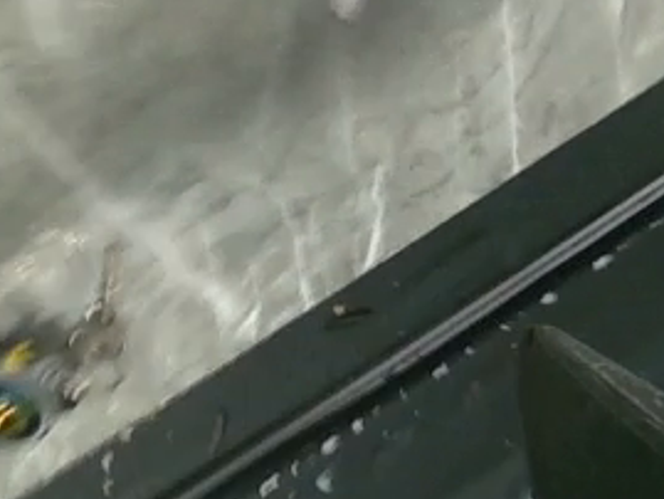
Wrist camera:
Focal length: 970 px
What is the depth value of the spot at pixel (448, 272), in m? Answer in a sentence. In camera coordinates, the spot at pixel (448, 272) has a depth of 0.303 m.
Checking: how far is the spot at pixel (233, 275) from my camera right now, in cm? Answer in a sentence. The spot at pixel (233, 275) appears at a camera distance of 27.9 cm.
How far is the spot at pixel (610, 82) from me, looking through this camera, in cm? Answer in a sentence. From the viewpoint of this photo, the spot at pixel (610, 82) is 29.7 cm away.
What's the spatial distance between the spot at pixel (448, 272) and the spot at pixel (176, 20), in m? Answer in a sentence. A string stretched from the spot at pixel (448, 272) to the spot at pixel (176, 20) would measure 0.114 m.
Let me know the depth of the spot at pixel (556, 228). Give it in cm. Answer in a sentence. The camera sees the spot at pixel (556, 228) at a depth of 31.0 cm.
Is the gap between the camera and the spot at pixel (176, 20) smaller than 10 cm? no
